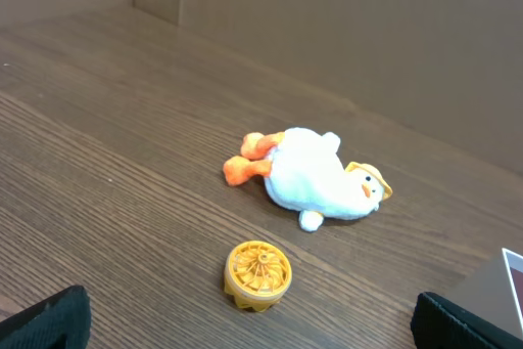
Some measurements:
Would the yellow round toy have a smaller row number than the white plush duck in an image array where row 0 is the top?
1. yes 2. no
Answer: 2. no
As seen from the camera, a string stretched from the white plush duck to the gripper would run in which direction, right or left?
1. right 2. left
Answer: 2. left
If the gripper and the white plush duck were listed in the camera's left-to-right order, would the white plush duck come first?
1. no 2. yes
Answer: 1. no
